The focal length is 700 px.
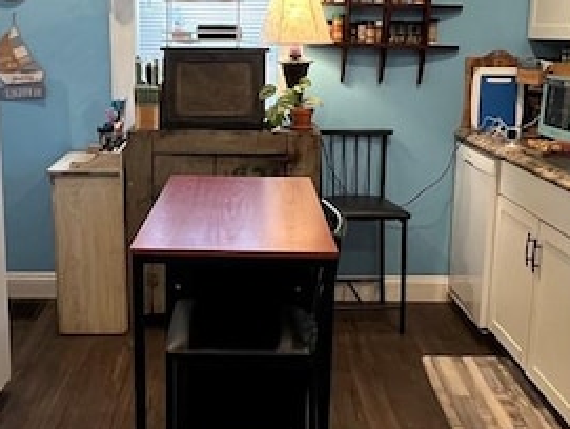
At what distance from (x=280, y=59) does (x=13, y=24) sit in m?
1.42

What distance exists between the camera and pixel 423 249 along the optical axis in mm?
4038

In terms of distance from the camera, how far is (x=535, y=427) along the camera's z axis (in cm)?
280

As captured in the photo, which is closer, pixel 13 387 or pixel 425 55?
pixel 13 387

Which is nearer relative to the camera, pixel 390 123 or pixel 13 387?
pixel 13 387

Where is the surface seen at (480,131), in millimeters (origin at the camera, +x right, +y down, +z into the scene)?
(991, -432, 3696)

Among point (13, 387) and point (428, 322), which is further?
point (428, 322)

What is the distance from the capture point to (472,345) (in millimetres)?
3509

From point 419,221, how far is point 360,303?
56 cm

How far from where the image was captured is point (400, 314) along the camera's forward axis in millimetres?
3670

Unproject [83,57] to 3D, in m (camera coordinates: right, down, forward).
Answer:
(-1.08, -0.84, 3.63)

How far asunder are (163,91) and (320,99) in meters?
0.91

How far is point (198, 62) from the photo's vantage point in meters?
3.31

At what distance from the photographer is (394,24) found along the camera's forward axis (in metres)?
3.69

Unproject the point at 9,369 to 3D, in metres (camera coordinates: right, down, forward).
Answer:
(-1.13, 0.63, 2.83)

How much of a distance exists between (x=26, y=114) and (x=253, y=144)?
1.30m

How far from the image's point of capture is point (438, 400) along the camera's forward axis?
9.74 ft

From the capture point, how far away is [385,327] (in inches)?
146

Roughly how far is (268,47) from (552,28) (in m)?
1.40

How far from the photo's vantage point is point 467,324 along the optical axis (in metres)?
3.73

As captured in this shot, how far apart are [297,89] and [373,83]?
0.57 meters
